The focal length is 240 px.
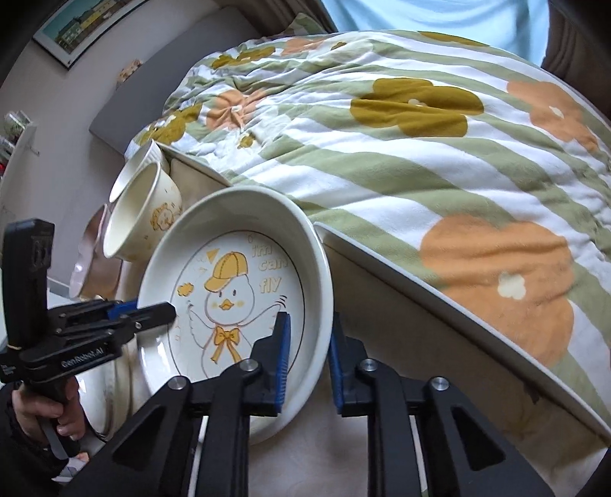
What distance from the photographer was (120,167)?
851 mm

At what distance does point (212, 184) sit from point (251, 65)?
33.35 inches

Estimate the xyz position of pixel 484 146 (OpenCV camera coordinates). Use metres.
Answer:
(0.314, -0.201, 0.286)

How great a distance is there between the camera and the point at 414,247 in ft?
0.971

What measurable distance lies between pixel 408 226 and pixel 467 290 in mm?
123

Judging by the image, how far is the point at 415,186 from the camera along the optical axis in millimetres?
320

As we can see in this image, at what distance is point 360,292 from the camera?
0.121 m

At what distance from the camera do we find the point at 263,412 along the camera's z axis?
2.54 inches

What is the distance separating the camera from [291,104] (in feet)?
1.769

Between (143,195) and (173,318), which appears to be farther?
(143,195)

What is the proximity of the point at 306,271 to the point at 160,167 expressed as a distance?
172mm

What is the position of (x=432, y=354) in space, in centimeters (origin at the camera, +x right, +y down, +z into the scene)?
(6.2, 4.6, 9.7)

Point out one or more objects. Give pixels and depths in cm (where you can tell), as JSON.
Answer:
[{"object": "cream bowl", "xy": [137, 214]}, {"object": "yellow-capped duck", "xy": [229, 298], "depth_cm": 15.2}, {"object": "flowered quilt", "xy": [420, 133], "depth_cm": 35.4}]

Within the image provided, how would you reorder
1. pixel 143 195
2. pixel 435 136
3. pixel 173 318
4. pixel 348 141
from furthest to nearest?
pixel 348 141
pixel 435 136
pixel 143 195
pixel 173 318

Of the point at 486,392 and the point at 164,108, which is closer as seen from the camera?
the point at 486,392

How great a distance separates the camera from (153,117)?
80.0cm

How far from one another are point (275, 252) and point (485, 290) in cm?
26.7

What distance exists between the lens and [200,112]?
2.185 ft
